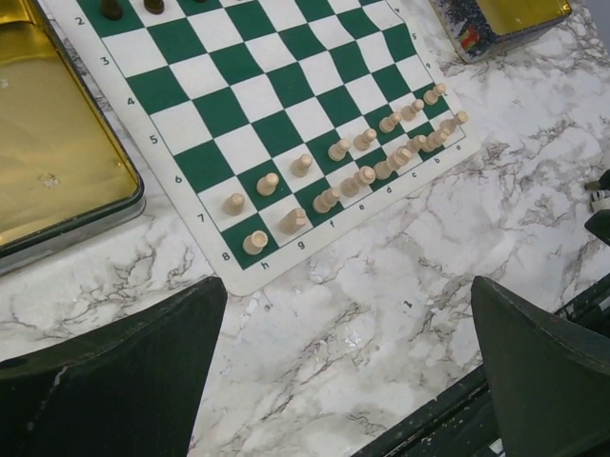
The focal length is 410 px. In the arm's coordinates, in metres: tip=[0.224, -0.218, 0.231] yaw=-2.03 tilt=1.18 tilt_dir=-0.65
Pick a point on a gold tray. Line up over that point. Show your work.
Gold tray: at (50, 180)
Where the gripper would land: (244, 318)
Gap right in the picture ≈ -0.147 m
Gap up in the picture ≈ 0.095 m
Picture right, in the arm's axes = (cos(yaw), sin(yaw)) = (cos(-2.03), sin(-2.03)) = (-0.443, -0.896)
Picture up, in the arm's axes = (-sin(yaw), cos(yaw)) = (0.896, -0.443)
Move = gap right * picture right + gap up * picture up = -0.147 * (-0.443, -0.896) + 0.095 * (0.896, -0.443) = (0.150, 0.090) m
New position = tip + move = (0.224, -0.218) + (0.150, 0.090) = (0.374, -0.128) m
Length of the move = sqrt(0.150^2 + 0.090^2) = 0.175 m
Lined up before moving (within 0.02 m)? 0.175 >= 0.02, so no
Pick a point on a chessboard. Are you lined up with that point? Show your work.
Chessboard: at (291, 113)
Where the gripper would land: (244, 318)
Gap right in the picture ≈ 0.028 m
Gap up in the picture ≈ 0.192 m
Picture right, in the arm's axes = (cos(yaw), sin(yaw)) = (cos(-2.03), sin(-2.03)) = (-0.443, -0.896)
Picture up, in the arm's axes = (-sin(yaw), cos(yaw)) = (0.896, -0.443)
Move = gap right * picture right + gap up * picture up = 0.028 * (-0.443, -0.896) + 0.192 * (0.896, -0.443) = (0.160, -0.110) m
New position = tip + move = (0.224, -0.218) + (0.160, -0.110) = (0.384, -0.328) m
Length of the move = sqrt(0.160^2 + (-0.110)^2) = 0.194 m
Lined up (within 0.02 m)? 0.194 >= 0.02, so no
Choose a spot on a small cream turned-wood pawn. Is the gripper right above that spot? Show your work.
Small cream turned-wood pawn: at (364, 176)
Where the gripper would land: (244, 318)
Gap right in the picture ≈ 0.085 m
Gap up in the picture ≈ 0.121 m
Picture right, in the arm's axes = (cos(yaw), sin(yaw)) = (cos(-2.03), sin(-2.03)) = (-0.443, -0.896)
Picture up, in the arm's axes = (-sin(yaw), cos(yaw)) = (0.896, -0.443)
Move = gap right * picture right + gap up * picture up = 0.085 * (-0.443, -0.896) + 0.121 * (0.896, -0.443) = (0.071, -0.130) m
New position = tip + move = (0.224, -0.218) + (0.071, -0.130) = (0.295, -0.348) m
Length of the move = sqrt(0.071^2 + (-0.130)^2) = 0.148 m
Lined up (within 0.02 m)? 0.148 >= 0.02, so no
